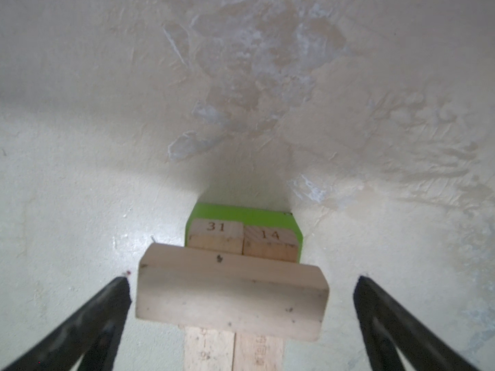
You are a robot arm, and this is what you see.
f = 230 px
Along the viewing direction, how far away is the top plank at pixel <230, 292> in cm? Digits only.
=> 9.1
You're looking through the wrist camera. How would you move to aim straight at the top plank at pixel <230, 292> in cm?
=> left by 0.4 / up by 0.4
